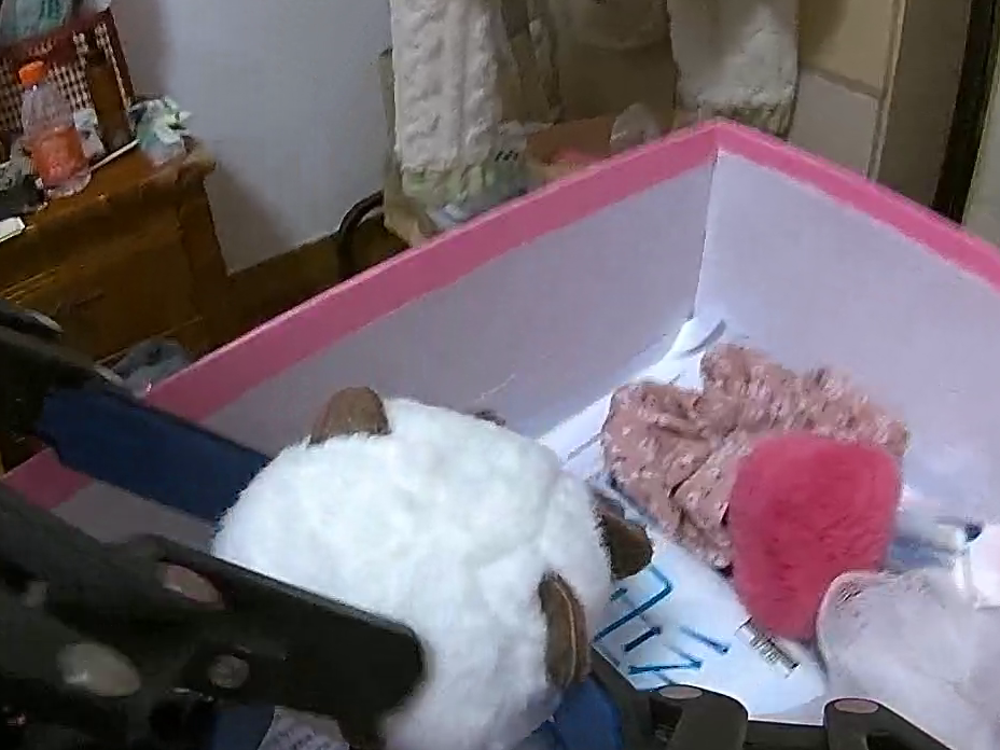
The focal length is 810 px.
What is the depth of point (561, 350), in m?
0.275
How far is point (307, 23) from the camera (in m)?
1.174
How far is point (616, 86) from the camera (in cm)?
110.2
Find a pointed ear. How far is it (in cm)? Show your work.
Pixel: (352, 414)
Opposite edges: (317, 418), (384, 409)
Span in the image = √((384 - 317)² + (418 - 409)²) = 68 px
True span ≈ 1.4 cm
Distance from the camera = focal length · true span / span in the image = 810 · 1.4 / 68 = 16.7 cm
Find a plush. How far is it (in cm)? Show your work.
Pixel: (435, 521)
Opposite edges: (278, 456), (556, 700)
Span in the image = √((556 - 278)² + (700 - 456)²) = 370 px
True span ≈ 6.9 cm
Distance from the camera = focal length · true span / span in the image = 810 · 6.9 / 370 = 15.1 cm
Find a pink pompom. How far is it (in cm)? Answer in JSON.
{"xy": [813, 505], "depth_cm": 20.5}
